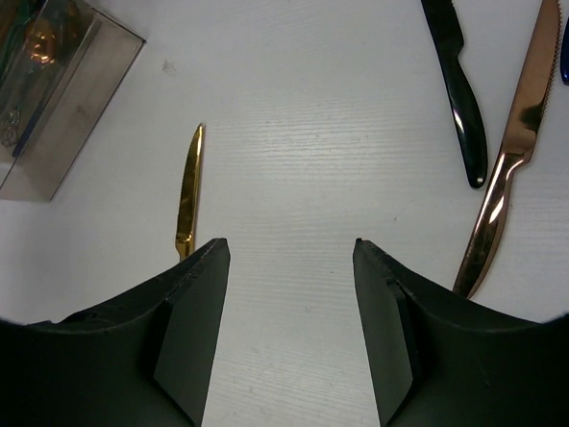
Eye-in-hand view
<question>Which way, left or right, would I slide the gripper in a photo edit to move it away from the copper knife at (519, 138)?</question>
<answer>Left</answer>
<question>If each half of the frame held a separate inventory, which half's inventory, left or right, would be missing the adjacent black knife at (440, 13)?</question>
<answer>Left</answer>
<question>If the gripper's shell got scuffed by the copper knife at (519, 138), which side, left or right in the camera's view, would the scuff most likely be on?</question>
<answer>Right</answer>
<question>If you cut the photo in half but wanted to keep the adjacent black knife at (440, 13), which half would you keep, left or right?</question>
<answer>Right</answer>
